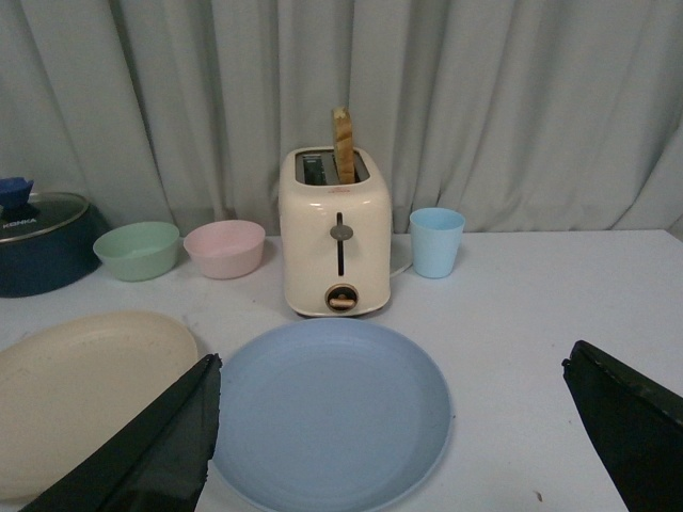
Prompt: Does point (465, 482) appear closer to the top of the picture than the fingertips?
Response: no

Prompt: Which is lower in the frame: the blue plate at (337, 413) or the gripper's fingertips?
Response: the blue plate at (337, 413)

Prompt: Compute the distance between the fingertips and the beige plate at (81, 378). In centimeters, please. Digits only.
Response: 44.7

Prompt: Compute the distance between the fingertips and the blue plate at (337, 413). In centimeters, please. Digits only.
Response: 32.5

